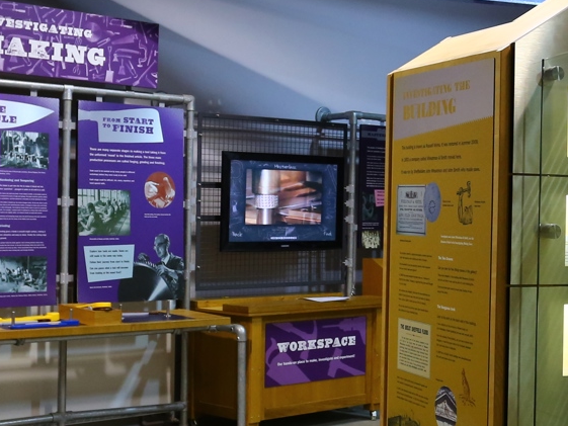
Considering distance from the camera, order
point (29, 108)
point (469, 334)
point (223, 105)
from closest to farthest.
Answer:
point (469, 334) → point (29, 108) → point (223, 105)

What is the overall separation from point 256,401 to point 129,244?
3.90 feet

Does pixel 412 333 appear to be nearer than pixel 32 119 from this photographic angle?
Yes

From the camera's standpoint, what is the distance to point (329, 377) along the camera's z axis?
6.92 m

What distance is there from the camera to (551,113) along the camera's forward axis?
8.88 ft

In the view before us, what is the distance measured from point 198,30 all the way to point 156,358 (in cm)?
209

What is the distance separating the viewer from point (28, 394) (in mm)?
6435

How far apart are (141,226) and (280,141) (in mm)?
1268

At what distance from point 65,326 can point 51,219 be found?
702mm

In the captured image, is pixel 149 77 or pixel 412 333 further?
pixel 149 77

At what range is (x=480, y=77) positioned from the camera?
2.74m

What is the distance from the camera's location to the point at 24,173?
6106 millimetres

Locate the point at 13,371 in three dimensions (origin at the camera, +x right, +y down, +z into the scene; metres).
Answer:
(-1.49, 0.89, 6.37)

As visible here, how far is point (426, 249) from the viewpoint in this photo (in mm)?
2992

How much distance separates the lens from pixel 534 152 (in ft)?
8.78

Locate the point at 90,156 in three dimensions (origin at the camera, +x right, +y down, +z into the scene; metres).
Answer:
(-1.07, -0.32, 6.36)

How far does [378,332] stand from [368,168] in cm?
120

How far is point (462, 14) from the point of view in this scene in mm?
8604

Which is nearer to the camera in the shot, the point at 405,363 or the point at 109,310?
the point at 405,363

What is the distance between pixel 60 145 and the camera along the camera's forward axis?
6296 millimetres

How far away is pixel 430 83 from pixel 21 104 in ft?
11.8

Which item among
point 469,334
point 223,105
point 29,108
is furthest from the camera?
point 223,105

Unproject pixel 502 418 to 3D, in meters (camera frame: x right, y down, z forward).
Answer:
(0.55, 0.51, 2.68)
